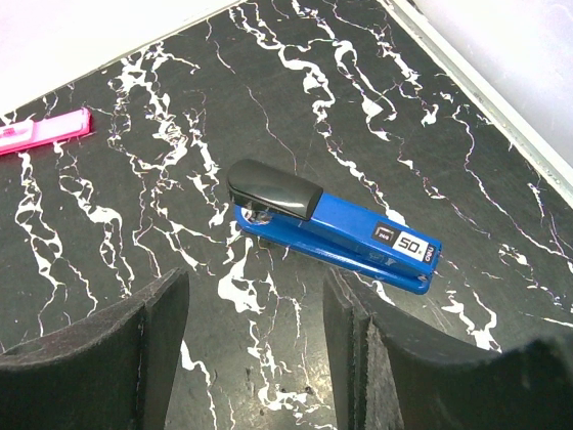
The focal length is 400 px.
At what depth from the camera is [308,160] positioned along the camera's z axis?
13.04 inches

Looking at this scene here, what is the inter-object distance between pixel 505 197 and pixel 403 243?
3.99 inches

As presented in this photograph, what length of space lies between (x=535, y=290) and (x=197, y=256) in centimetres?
23.5

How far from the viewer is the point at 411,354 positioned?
2.55 inches

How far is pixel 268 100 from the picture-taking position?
14.42 inches

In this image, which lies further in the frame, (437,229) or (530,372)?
(437,229)

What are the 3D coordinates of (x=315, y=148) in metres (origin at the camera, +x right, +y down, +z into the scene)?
(0.024, -0.054, 0.335)

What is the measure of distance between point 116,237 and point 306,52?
0.241 meters

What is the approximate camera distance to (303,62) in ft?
1.247

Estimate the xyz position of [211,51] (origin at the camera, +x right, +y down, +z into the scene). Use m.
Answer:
(-0.075, -0.163, 0.406)

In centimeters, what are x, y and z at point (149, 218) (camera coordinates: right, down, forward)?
(-11.2, 0.3, 32.9)

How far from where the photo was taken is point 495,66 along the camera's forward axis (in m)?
0.361

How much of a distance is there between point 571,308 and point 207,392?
9.45 inches

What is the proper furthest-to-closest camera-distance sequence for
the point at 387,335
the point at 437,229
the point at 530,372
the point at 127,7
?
the point at 127,7 → the point at 437,229 → the point at 387,335 → the point at 530,372

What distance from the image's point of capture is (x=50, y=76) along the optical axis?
42.0 cm

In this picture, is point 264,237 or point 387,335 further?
point 264,237

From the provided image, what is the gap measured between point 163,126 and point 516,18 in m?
0.309

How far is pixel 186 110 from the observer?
0.376 meters

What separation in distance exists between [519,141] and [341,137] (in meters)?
0.135

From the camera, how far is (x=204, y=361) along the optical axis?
27.1 centimetres

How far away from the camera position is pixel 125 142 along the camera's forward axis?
369 mm

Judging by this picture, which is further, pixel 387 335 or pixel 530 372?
pixel 387 335

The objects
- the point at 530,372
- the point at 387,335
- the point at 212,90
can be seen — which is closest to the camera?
the point at 530,372
